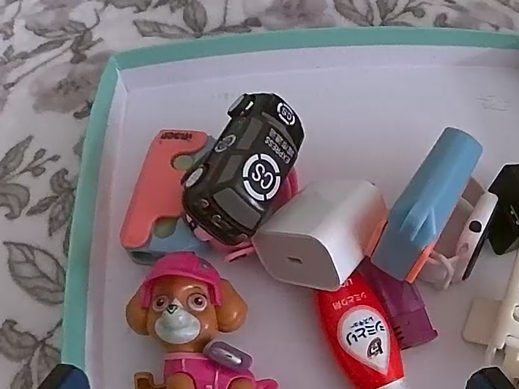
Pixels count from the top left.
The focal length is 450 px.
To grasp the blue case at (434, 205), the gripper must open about 0.8 in.
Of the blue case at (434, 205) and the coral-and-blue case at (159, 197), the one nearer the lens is the blue case.
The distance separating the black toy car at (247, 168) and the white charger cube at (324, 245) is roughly 1.6 in.
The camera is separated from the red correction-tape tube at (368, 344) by 6.8 in.
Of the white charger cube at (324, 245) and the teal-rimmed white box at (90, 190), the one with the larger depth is the teal-rimmed white box.
